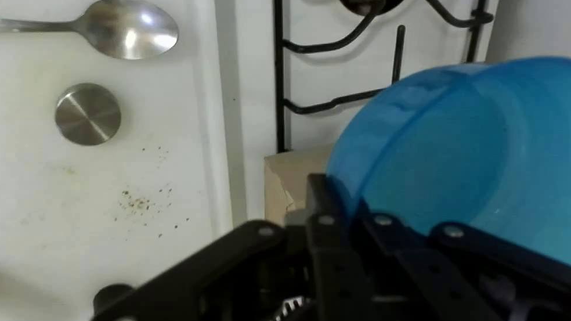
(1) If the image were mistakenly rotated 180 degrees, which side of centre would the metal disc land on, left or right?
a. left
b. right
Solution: b
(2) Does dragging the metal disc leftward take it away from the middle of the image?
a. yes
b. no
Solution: a
